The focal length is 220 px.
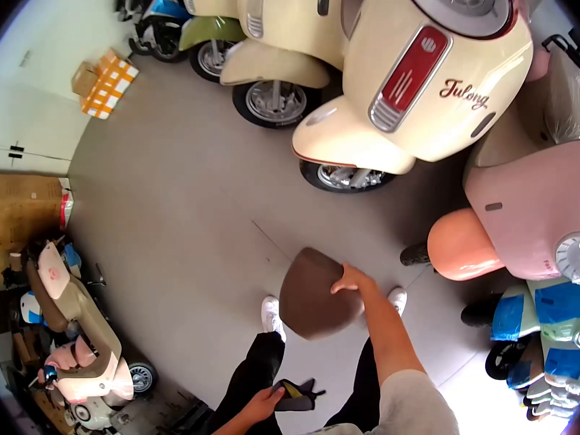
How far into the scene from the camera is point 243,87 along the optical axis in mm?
826

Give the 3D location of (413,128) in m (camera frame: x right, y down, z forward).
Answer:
(0.286, -0.209, 0.433)

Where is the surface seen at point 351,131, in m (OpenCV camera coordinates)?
(0.167, -0.236, 0.563)

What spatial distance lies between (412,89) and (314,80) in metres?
0.50

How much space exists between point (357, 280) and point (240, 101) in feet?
2.83

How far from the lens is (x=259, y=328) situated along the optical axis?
1153 millimetres

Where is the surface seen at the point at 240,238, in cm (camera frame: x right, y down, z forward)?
(-25.8, 11.1, 114.5)

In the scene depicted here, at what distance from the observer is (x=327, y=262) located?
730mm

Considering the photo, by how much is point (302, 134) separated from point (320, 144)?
0.224ft

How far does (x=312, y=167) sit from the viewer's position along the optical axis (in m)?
0.81

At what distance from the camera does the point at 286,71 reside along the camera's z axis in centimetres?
65.9

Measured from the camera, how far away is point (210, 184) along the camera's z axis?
1.18 metres

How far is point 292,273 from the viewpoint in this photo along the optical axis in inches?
30.39

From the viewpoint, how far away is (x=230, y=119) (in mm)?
1169

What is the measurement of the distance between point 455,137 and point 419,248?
1.396 feet

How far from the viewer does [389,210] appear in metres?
0.95
